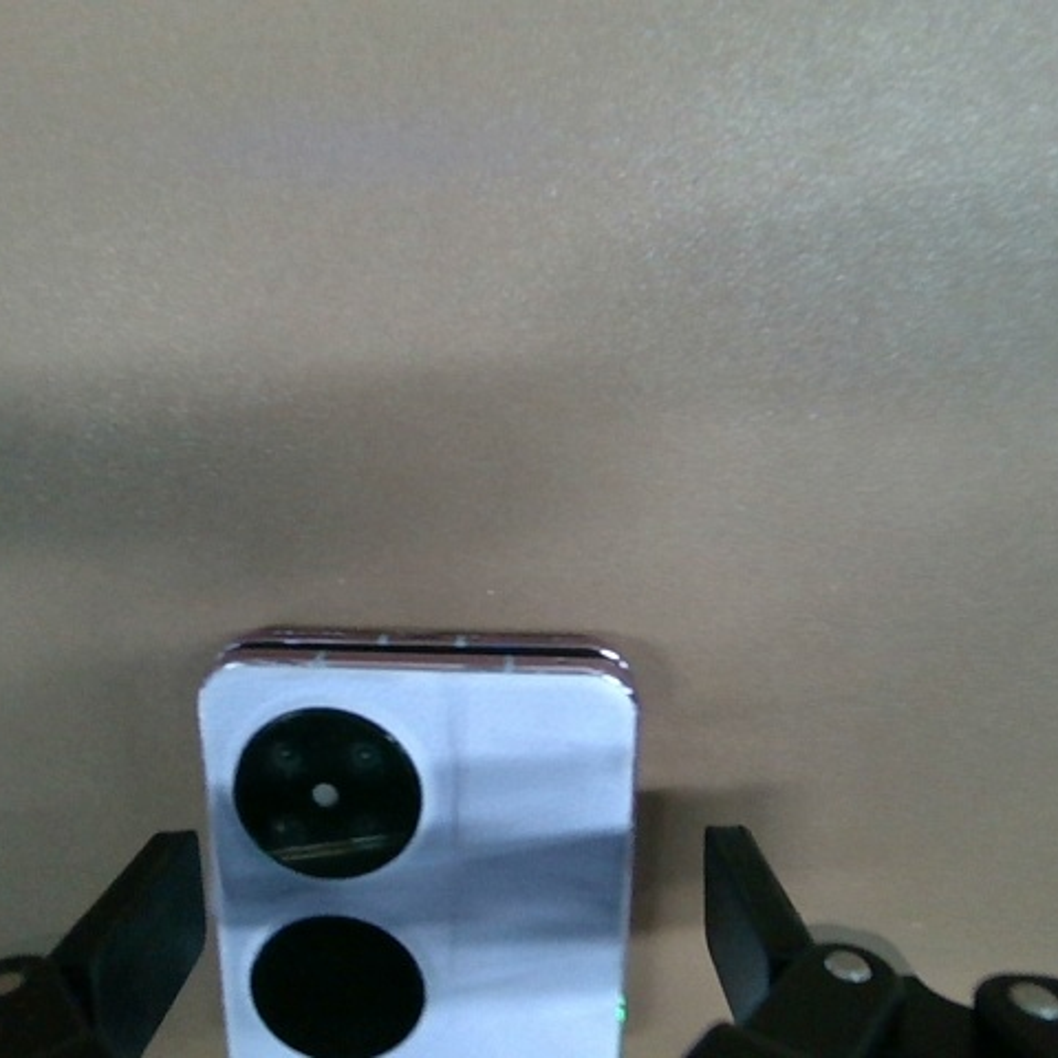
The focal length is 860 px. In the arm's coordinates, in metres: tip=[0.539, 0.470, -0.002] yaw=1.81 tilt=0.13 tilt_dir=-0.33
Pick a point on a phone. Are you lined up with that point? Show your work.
Phone: at (428, 805)
Going straight down, the gripper lands at: (454, 842)
Error right in the image ≈ -0.001 m
Error up in the image ≈ 0.022 m
Image right, in the arm's axes = (cos(yaw), sin(yaw)) = (cos(1.81), sin(1.81)) = (-0.237, 0.972)
Image up, in the arm's axes = (-sin(yaw), cos(yaw)) = (-0.972, -0.237)
Move = error right * image right + error up * image up = -0.001 * (-0.237, 0.972) + 0.022 * (-0.972, -0.237) = (-0.021, -0.006) m
Goal = tip + move = (0.539, 0.470) + (-0.021, -0.006) = (0.518, 0.464) m
Distance to move = sqrt((-0.021)^2 + (-0.006)^2) = 0.022 m
Lined up (within 0.02 m)? 0.022 >= 0.02, so no
